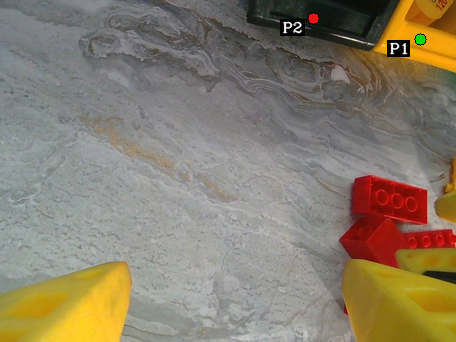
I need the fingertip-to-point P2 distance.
Something like 8.6 in.
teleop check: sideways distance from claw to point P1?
It's 6.7 in to the right.
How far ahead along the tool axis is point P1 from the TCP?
About 8.4 in, forward only.
